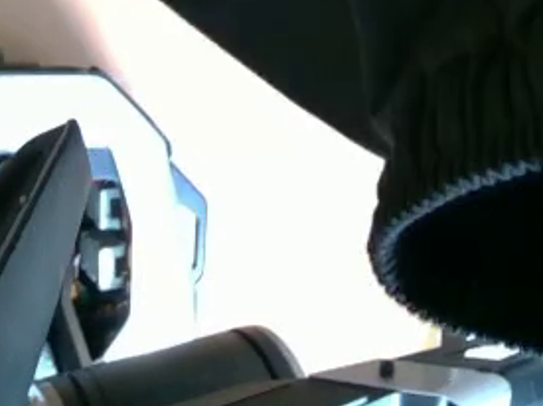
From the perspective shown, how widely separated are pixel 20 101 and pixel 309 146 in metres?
0.71

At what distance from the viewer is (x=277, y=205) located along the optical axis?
55.17 inches

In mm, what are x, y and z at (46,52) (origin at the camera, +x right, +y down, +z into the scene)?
(-368, -249, 1057)

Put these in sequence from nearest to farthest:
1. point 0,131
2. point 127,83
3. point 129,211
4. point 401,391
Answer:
point 401,391 < point 0,131 < point 129,211 < point 127,83

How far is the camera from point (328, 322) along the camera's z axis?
61.89 inches

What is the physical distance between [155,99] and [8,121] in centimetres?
40.0

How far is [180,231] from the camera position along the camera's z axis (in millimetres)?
987

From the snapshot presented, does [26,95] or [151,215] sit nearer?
[26,95]

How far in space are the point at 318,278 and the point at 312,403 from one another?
1.14 metres

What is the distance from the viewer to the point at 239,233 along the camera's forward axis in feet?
4.49

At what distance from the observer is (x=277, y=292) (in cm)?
146.3

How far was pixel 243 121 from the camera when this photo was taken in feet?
4.27

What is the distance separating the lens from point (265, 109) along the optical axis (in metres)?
1.32

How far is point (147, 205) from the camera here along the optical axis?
947 mm

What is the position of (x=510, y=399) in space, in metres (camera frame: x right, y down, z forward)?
(0.163, 0.133, 0.444)

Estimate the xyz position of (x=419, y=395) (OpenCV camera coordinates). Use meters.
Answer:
(0.092, 0.119, 0.406)

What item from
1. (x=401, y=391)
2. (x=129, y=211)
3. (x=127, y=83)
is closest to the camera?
(x=401, y=391)

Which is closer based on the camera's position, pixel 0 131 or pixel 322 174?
pixel 0 131

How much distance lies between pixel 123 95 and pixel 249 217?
537 mm

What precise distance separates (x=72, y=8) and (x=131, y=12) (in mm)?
103

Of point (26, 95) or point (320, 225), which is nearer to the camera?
point (26, 95)

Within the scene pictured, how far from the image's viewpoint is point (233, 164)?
131.3cm

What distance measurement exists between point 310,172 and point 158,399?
1.03 m
